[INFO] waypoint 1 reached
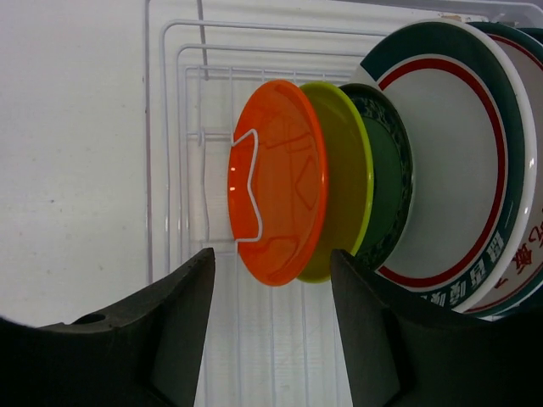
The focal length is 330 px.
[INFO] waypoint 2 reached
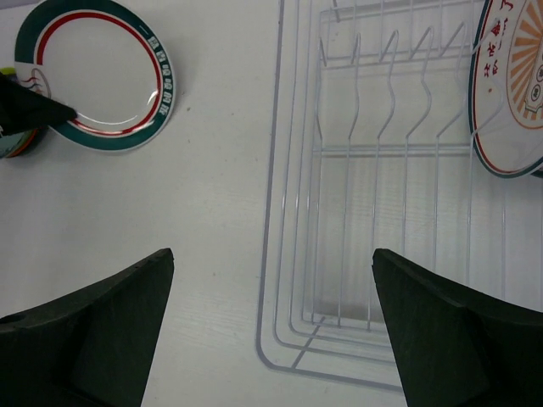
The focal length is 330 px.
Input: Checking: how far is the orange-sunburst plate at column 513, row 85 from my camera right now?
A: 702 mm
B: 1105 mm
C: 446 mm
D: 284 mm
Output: D
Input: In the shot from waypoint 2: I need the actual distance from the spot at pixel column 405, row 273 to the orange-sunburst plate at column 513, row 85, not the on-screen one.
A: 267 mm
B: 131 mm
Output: A
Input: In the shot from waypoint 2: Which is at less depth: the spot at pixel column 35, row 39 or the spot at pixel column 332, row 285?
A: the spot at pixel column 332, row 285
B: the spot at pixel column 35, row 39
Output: A
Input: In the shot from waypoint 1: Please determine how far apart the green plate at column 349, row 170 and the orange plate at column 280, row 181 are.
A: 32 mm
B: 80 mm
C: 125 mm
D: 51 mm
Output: D
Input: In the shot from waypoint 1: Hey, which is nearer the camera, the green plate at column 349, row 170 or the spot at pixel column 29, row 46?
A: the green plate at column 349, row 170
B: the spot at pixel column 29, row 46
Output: A
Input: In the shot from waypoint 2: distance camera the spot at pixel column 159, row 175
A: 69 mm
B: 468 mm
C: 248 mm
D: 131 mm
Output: B
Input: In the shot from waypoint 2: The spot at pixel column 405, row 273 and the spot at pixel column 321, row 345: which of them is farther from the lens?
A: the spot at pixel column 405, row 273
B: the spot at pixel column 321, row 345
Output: B
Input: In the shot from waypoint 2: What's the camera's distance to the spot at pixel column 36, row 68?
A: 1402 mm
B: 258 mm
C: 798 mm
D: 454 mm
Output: D
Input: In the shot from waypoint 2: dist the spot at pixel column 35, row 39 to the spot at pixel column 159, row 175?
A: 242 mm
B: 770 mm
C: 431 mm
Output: A
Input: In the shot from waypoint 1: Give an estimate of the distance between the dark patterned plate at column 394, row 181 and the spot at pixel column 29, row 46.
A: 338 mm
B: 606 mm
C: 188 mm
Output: A
